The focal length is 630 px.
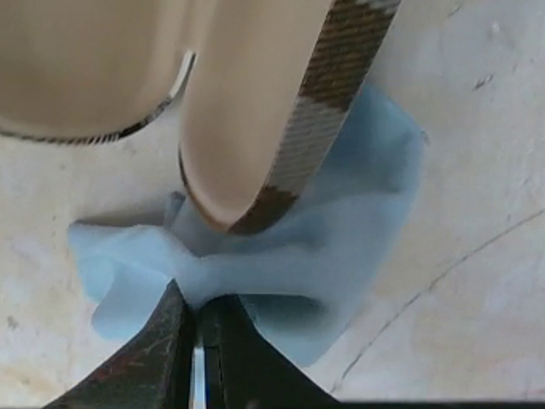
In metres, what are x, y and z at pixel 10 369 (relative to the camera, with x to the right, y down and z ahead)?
(-0.088, 0.055, 0.202)

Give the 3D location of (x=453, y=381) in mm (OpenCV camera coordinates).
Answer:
(47, 46, 166)

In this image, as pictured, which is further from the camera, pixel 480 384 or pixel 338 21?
pixel 480 384

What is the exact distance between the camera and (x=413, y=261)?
0.525ft

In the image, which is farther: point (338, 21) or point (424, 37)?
point (424, 37)

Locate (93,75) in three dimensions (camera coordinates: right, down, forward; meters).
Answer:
(-0.042, -0.030, 0.144)

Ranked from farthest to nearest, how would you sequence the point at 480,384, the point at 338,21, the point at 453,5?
the point at 480,384 > the point at 453,5 > the point at 338,21

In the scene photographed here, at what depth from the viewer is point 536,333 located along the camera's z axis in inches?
6.21

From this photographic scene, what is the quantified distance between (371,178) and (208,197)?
4.2 cm

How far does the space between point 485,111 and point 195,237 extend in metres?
0.074

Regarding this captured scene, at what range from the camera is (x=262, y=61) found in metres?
0.121

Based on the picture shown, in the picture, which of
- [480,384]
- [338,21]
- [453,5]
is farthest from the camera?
[480,384]

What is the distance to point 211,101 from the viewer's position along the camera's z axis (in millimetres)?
141

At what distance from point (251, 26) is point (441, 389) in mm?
105

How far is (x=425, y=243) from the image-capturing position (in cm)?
15.8

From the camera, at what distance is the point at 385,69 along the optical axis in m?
0.149

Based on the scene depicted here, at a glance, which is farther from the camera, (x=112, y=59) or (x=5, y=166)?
(x=5, y=166)

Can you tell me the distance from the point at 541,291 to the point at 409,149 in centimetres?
4.7

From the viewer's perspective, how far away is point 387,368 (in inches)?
6.68

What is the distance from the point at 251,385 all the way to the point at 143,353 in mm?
21

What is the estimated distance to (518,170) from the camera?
5.84 inches

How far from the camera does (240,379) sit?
8.7 cm
